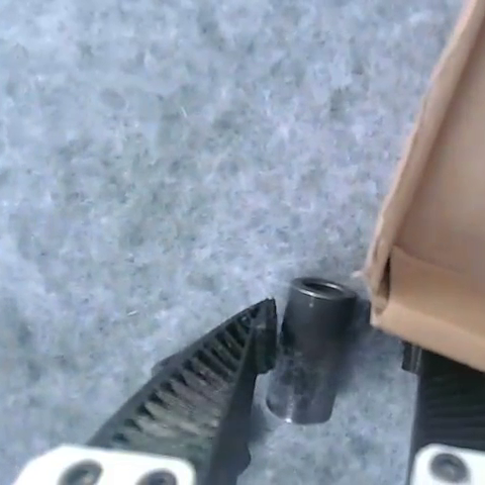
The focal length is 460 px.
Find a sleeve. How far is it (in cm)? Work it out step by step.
Pixel: (311, 349)
Edges: (298, 423), (330, 281)
Size in pixels = √((330 − 298)² + (423 − 281)²) = 146 px
Actual size ≈ 3.8 cm
Distance from the camera = focal length × actual size ÷ size in pixels = 460 × 3.8 ÷ 146 = 12.0 cm
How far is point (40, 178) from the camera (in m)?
0.141
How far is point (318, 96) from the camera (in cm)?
12.4
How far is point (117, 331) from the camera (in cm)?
14.4
